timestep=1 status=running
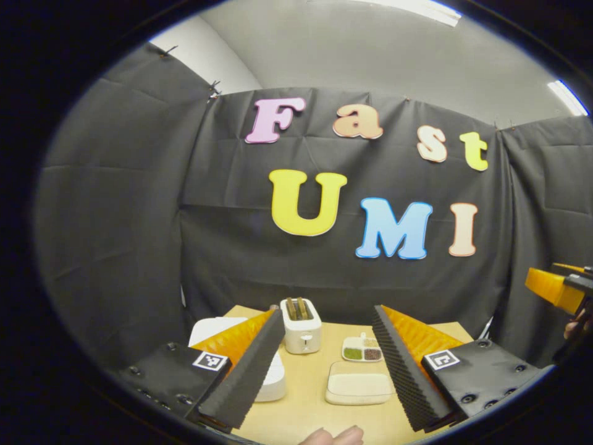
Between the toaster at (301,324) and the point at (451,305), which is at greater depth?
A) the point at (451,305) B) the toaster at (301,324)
A)
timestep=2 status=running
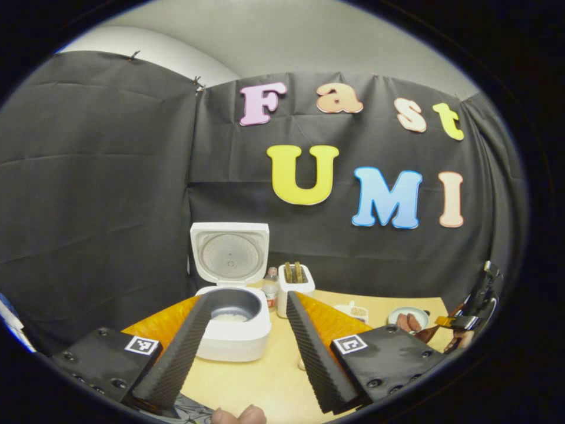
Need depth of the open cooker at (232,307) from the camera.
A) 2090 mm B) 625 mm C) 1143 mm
B)
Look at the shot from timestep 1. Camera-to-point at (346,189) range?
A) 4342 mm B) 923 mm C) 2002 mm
B)
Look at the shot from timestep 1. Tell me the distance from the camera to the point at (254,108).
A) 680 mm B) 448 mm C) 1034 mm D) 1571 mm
C)
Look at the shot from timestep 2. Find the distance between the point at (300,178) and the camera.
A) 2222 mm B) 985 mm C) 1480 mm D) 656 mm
B)
